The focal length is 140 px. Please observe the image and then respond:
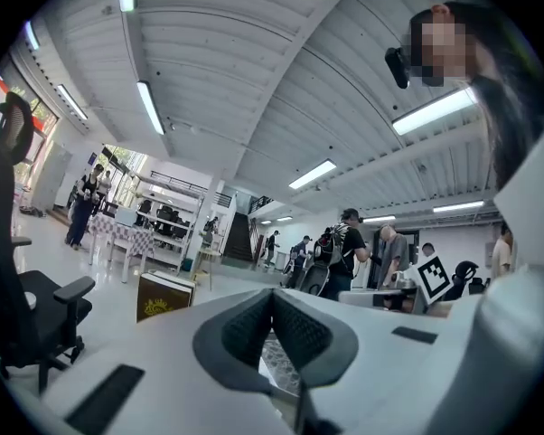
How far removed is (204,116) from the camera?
1.89m

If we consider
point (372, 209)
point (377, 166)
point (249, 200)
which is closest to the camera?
point (377, 166)

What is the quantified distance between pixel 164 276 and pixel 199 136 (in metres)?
2.99

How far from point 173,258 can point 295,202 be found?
3.62m

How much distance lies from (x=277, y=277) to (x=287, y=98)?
4.15m

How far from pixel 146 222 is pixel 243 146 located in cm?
349.1

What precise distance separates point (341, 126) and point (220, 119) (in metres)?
1.91

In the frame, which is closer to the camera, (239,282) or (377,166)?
(377,166)

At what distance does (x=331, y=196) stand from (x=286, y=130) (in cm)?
223.0

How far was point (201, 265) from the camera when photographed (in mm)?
2540

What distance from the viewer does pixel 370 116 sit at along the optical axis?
1.31m

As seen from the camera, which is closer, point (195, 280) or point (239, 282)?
point (195, 280)

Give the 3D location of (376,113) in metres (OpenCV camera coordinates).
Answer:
(1.313, -1.326, 1.241)

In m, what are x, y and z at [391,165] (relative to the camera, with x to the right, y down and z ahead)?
(1.935, -0.851, 1.735)

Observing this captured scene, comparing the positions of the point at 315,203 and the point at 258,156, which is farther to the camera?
the point at 315,203

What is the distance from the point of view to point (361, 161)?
2.13 metres

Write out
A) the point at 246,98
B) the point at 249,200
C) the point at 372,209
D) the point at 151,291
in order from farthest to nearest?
the point at 249,200 → the point at 372,209 → the point at 246,98 → the point at 151,291

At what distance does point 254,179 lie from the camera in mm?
3797

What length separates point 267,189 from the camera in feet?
13.32

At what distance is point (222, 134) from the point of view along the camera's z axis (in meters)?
2.29

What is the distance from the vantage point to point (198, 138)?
2467 millimetres

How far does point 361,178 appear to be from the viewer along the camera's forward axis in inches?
90.42

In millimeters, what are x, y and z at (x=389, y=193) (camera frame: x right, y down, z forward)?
(2800, -603, 2650)
